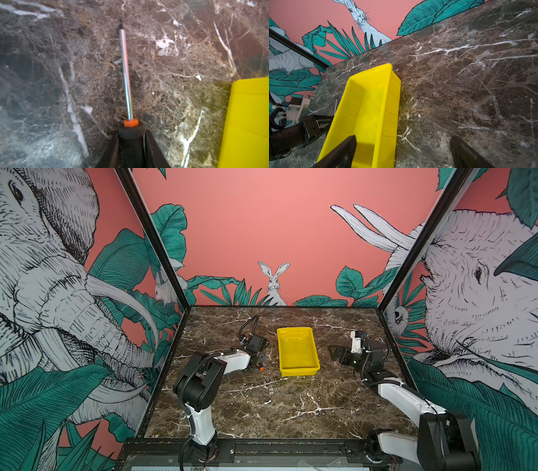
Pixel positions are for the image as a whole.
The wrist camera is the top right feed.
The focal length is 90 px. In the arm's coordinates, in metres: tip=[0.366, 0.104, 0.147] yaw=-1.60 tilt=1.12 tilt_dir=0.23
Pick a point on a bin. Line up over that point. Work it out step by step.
Bin: at (370, 101)
Spot straight below the gripper: (431, 147)
Offset right in the picture ≈ -0.180 m
Offset up in the picture ≈ 0.131 m
Picture right, in the arm's axes = (cos(yaw), sin(yaw)) = (cos(-1.60), sin(-1.60)) = (-0.029, -1.000)
Picture up, in the arm's axes = (-sin(yaw), cos(yaw)) = (1.000, -0.029)
Move = offset right × picture right + offset up × picture up = -0.180 × (-0.029, -1.000) + 0.131 × (1.000, -0.029) = (0.136, 0.176) m
Target = tip + move = (0.366, 0.104) + (0.136, 0.176) = (0.502, 0.280) m
Length of the move = √(0.136² + 0.176²) = 0.222 m
Lined up already (within 0.02 m)? 0.222 ≥ 0.02, so no
